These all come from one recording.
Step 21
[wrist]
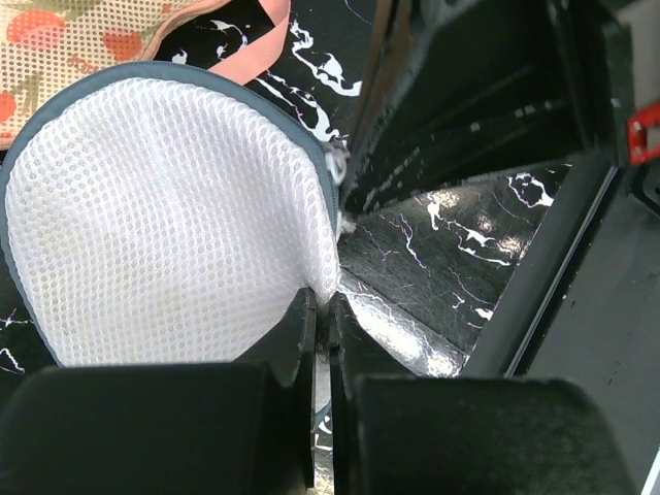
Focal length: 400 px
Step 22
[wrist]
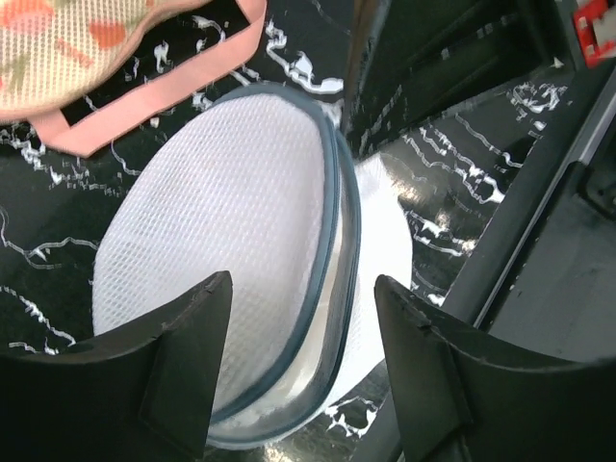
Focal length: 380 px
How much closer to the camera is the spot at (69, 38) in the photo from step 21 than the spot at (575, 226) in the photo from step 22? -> 9.3 cm
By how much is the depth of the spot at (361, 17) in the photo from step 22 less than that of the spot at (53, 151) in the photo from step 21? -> 2.9 cm
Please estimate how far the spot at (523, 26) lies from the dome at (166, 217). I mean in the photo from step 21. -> 13.5 cm
